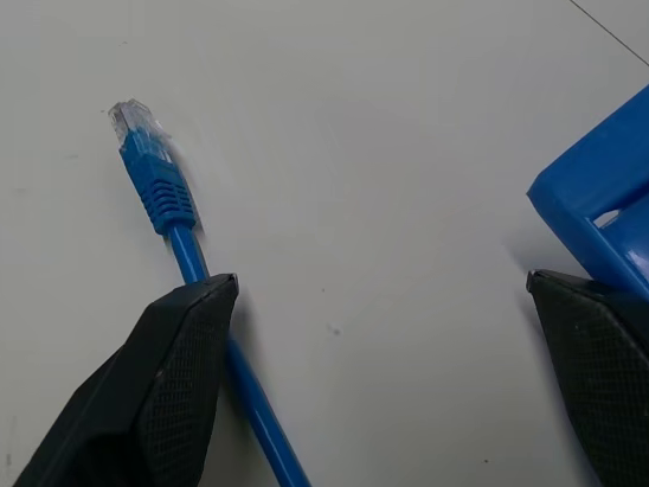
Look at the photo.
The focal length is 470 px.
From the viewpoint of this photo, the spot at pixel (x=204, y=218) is 119 mm away.
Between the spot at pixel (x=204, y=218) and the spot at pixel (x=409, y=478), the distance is 75 mm.
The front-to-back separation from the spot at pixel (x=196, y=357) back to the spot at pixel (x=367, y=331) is 29 mm.
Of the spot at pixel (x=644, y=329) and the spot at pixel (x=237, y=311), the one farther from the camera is the spot at pixel (x=237, y=311).
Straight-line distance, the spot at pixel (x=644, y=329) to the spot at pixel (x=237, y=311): 77 mm.
